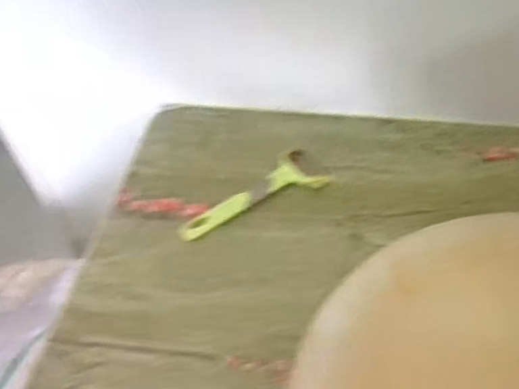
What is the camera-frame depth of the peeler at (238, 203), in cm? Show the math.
Edge pixels: (179, 236), (328, 174)
Physical span parallel to the image plane ≈ 16.7 cm
Apparent span = sqrt((328 - 179)^2 + (236 - 174)^2) = 161 px
Focal length ≈ 530 px
Depth = focal length * physical span / apparent span = 530 * 16.7 / 161 = 55.0 cm
